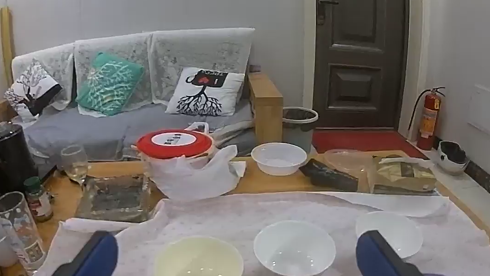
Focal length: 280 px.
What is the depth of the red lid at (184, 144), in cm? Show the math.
Actual size ≈ 16.8 cm
Edges: (136, 144), (212, 144)
Size in pixels = 212 - 136 = 76 px
Distance from the camera = focal length * actual size / size in pixels = 280 * 16.8 / 76 = 61.9 cm
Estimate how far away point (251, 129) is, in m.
1.279
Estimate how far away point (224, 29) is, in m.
1.644
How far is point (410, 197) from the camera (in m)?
0.541
